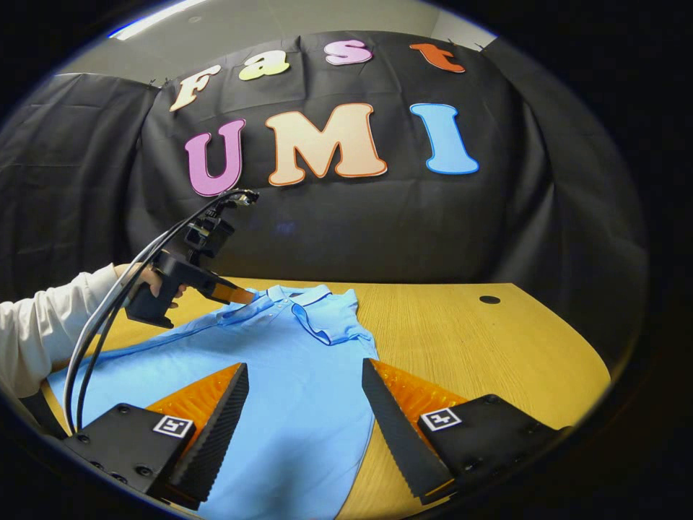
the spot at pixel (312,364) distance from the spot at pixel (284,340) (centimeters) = 8
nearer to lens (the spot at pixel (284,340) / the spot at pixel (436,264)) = spot at pixel (284,340)
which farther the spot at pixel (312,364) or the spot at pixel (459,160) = spot at pixel (459,160)
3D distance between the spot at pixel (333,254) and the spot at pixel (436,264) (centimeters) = 31
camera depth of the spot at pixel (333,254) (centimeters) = 70
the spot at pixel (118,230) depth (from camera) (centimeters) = 62
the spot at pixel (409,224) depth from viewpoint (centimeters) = 64
